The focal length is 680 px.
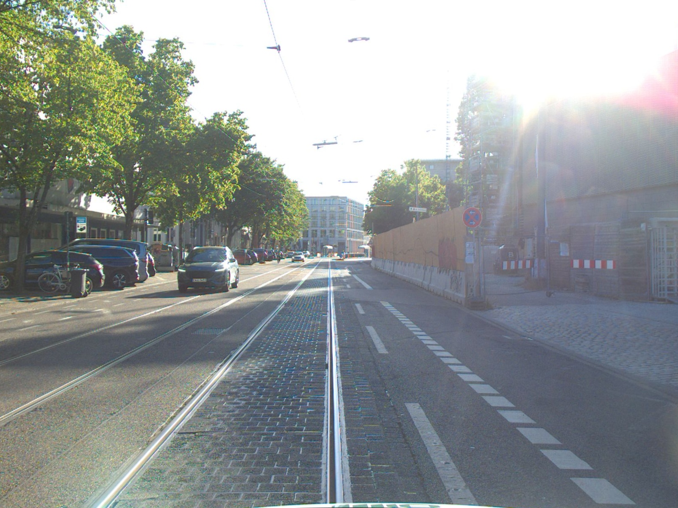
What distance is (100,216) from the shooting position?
4013 cm

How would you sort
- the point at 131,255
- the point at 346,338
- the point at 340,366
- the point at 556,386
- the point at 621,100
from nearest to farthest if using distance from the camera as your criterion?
1. the point at 556,386
2. the point at 340,366
3. the point at 346,338
4. the point at 131,255
5. the point at 621,100

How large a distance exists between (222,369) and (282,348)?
206cm

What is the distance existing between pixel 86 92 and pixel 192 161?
38.6ft

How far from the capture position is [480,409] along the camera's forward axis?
6.68m

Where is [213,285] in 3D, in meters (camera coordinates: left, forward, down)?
(4.70, 25.67, 1.14)

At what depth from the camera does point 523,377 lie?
28.6ft

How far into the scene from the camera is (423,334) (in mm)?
12995

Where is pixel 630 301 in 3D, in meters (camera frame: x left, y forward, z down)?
(-8.91, 20.80, 1.39)

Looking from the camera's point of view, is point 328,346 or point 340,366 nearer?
point 340,366

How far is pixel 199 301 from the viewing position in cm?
2040

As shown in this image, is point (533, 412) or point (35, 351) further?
point (35, 351)

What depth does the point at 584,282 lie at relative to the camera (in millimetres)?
25087

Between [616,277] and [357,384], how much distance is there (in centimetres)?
1779

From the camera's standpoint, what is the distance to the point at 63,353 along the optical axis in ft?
32.8

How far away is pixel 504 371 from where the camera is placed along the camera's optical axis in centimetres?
911

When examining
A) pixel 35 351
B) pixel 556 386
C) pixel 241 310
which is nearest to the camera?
pixel 556 386

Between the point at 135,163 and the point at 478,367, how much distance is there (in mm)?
26967

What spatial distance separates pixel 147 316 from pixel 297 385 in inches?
351

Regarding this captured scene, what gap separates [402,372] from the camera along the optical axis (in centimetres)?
870

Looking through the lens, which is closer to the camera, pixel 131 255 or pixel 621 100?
pixel 131 255

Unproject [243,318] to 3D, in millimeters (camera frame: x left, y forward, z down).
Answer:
(2126, 15322, 1376)

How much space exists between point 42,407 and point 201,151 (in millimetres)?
27176
